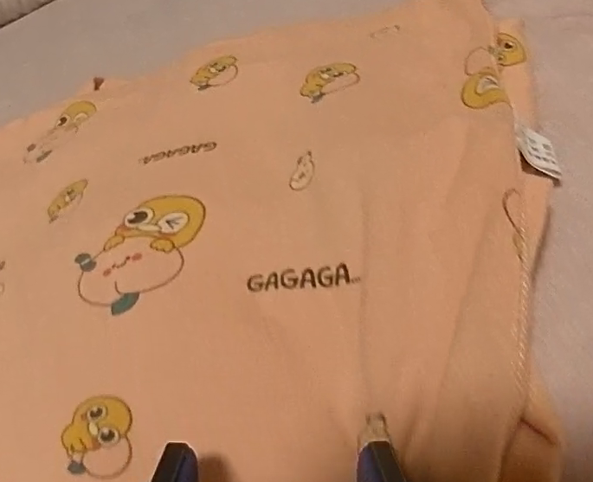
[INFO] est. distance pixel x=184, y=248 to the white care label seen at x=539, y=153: 115 millimeters
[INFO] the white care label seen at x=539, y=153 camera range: 156 millimeters
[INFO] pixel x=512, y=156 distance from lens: 134 millimeters
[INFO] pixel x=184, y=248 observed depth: 161 millimeters
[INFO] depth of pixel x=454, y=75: 171 millimeters
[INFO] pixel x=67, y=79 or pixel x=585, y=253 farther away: pixel x=67, y=79
